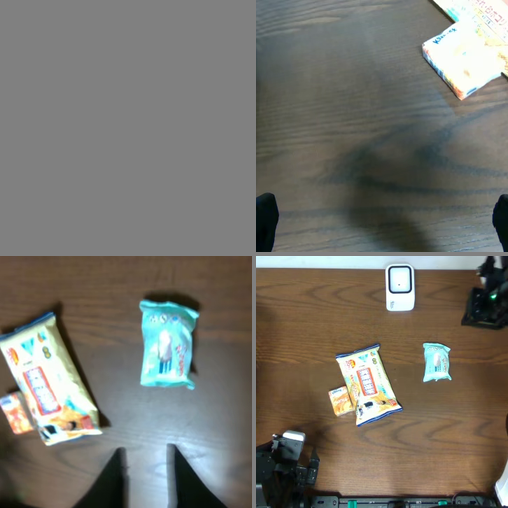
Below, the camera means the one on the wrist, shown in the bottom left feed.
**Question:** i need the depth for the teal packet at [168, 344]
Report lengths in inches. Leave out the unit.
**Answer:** 12.0

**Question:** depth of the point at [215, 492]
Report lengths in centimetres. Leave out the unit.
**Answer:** 38.2

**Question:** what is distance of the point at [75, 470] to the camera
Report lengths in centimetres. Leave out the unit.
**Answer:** 46.3

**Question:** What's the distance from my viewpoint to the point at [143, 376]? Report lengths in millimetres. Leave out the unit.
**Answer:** 336

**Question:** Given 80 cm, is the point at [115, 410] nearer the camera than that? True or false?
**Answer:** true

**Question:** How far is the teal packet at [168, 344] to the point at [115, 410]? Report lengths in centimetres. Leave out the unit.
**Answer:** 15.5

